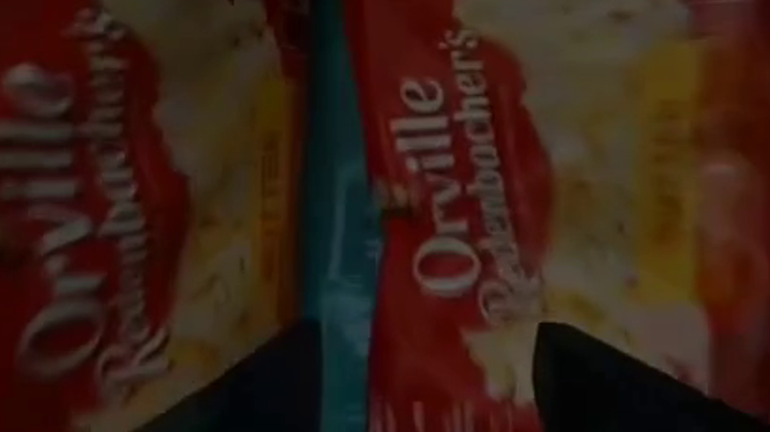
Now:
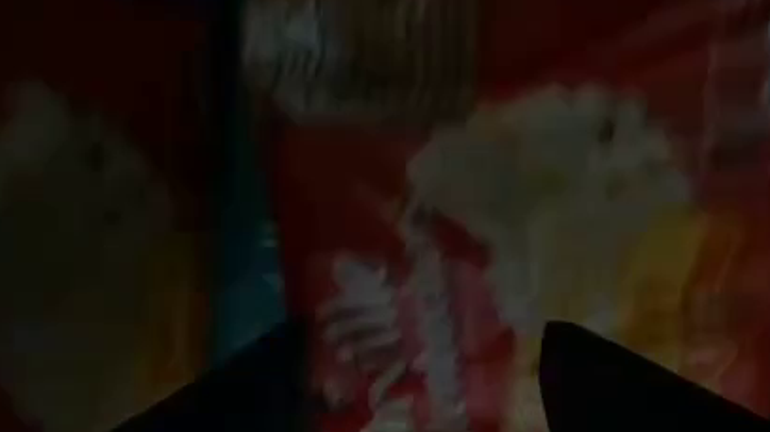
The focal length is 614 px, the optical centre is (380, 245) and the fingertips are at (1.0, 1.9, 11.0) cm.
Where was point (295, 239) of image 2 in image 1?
[369, 68]
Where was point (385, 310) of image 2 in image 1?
[443, 132]
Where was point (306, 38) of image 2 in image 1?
out of view
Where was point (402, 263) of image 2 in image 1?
[455, 89]
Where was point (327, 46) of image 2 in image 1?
out of view
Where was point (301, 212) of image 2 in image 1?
[373, 45]
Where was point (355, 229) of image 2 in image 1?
[416, 60]
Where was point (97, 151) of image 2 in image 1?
out of view
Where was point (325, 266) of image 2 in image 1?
[394, 91]
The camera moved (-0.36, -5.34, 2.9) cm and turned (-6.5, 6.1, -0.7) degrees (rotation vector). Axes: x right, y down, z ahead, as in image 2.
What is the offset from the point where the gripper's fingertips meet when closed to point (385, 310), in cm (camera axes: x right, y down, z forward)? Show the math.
In image 1: (443, 132)
Lens distortion: small
Without the rotation = (443, 132) rotated by (6.5, -6.1, 0.7) degrees = (380, 59)
Parallax in y = 59 - 310 = -251 px
Pixels from centre = 59 - 245 = -186 px
Depth = (focal length × move down - pixels from centre × move ahead) / parallax = (614 × (-5.34) - (-186) × 2.9) / (-251) = (-3278.76 - (-539.4)) / (-251) = -2739.36 / (-251) = 10.9 cm
Right of the camera = (x - centre x) × depth / focal length = (385 - 380) × 10.9 / 614 = 0.1 cm
Down from the camera = (y - centre y) × depth / focal length = (310 - 245) × 10.9 / 614 = 1.2 cm
From the fingertips = (right, down, depth) - fingertips = (0.1, 1.2, 10.9) - (1.0, 1.9, 11.0) = (-0.9, -0.7, -0.1) cm
Between the fingers? yes
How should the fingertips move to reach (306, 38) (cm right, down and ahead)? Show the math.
In image 1: out of view, so can't triangulate
Depth ≈ 10.3 cm
Right of the camera = (x - centre x) × depth / focal length = (306 - 380) × 10.3 / 614 = -1.2 cm
Down from the camera = (y - centre y) × depth / focal length = (38 - 245) × 10.3 / 614 = -3.5 cm
From the fingertips = (right, down, depth) - fingertips = (-1.2, -3.5, 10.3) - (1.0, 1.9, 11.0) = (-2.2, -5.4, -0.7) cm
Between the fingers? no
